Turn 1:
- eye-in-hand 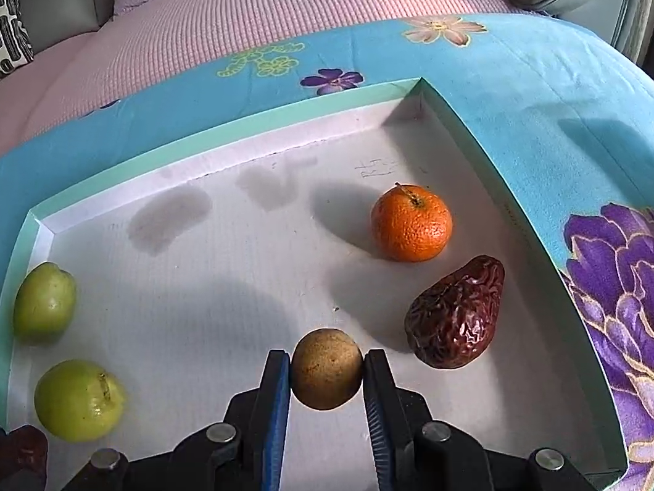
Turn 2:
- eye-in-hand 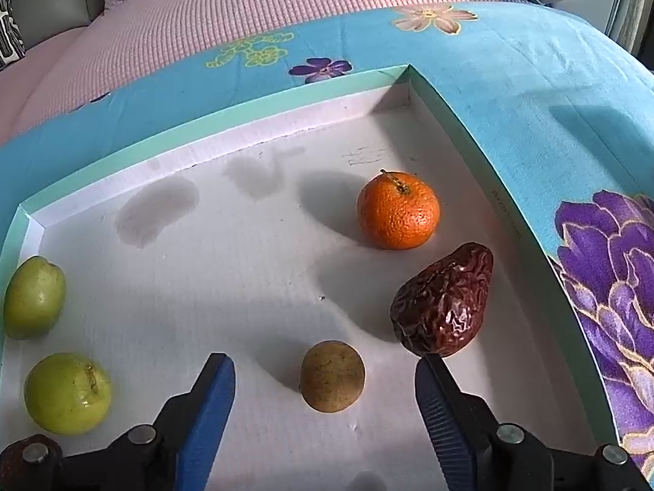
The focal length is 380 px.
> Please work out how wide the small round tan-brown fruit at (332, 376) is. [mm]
About 24 mm.
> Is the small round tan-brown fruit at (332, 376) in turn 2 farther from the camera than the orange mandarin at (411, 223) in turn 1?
No.
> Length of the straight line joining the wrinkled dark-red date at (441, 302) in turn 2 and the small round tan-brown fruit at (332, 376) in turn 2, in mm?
About 46 mm.
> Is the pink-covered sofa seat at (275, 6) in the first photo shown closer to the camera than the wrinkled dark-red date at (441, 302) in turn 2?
No.
